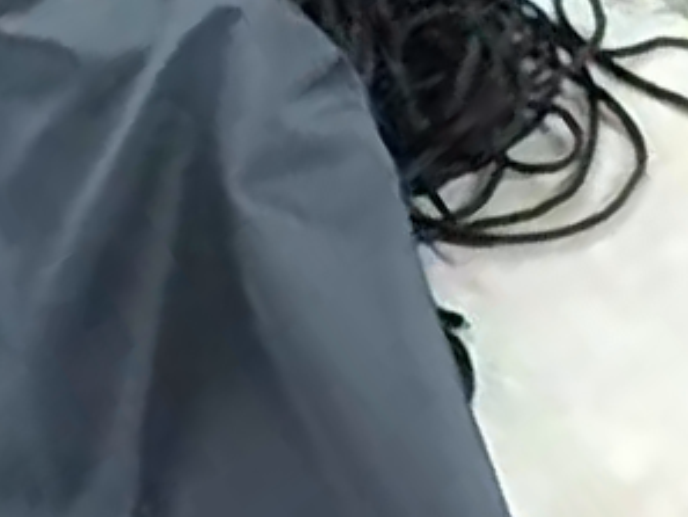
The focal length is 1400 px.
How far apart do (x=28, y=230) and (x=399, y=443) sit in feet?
0.535

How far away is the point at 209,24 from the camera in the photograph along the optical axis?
43.4 cm

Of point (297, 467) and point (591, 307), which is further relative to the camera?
point (591, 307)

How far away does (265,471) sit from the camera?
0.347 m

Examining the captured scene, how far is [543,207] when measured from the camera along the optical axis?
49.6 centimetres

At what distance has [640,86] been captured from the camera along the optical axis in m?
0.522

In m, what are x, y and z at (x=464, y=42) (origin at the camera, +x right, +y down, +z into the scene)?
(0.045, -0.080, 0.517)

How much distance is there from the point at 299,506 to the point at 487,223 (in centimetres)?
18.5

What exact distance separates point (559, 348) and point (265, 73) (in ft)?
0.434

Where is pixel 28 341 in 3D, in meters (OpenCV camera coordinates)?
(-0.089, 0.023, 0.414)

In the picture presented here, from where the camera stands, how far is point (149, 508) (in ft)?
1.215

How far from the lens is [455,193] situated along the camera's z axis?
1.637ft

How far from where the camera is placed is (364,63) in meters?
0.516

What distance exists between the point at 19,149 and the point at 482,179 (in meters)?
0.160

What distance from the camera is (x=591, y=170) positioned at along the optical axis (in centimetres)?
50.2

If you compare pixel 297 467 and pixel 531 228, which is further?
pixel 531 228

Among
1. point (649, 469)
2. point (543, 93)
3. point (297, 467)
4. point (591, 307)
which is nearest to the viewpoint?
point (297, 467)

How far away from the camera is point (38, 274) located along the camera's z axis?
42.4cm

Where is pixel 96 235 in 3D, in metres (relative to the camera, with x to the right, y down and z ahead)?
(-0.072, -0.007, 0.421)

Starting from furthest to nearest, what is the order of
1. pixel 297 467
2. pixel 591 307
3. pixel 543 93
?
pixel 543 93
pixel 591 307
pixel 297 467

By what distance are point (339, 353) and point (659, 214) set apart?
18.1 cm

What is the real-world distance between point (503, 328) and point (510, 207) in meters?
0.054
